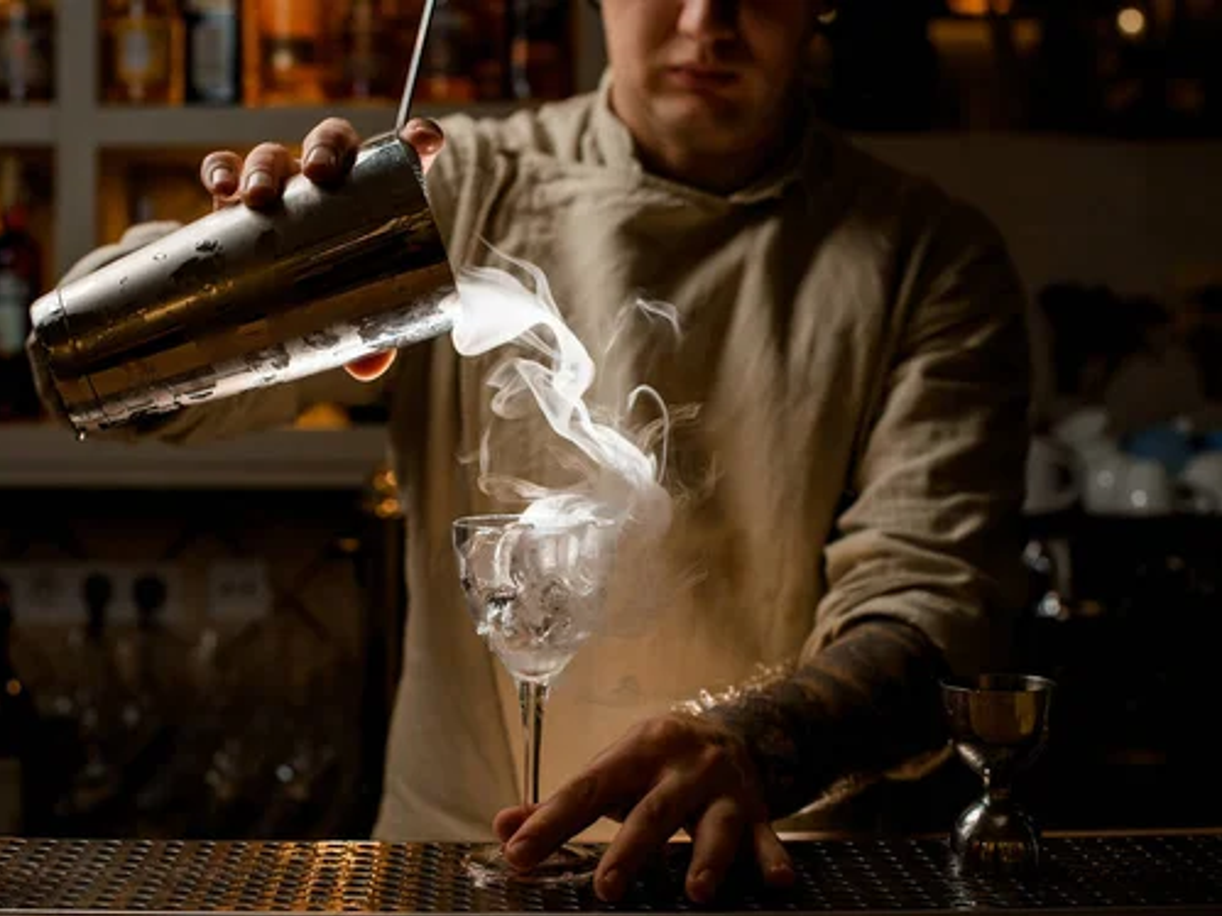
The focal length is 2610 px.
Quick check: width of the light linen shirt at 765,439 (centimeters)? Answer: Roughly 49.9 cm
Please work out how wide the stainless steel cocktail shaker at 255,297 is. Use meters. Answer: Roughly 0.086 m
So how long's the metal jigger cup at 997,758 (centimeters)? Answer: Roughly 9.6 cm
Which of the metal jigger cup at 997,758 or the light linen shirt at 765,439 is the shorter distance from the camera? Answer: The metal jigger cup
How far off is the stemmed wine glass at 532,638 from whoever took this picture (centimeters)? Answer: Roughly 129.8 cm
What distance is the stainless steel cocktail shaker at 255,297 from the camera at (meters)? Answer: Roughly 1.239 m
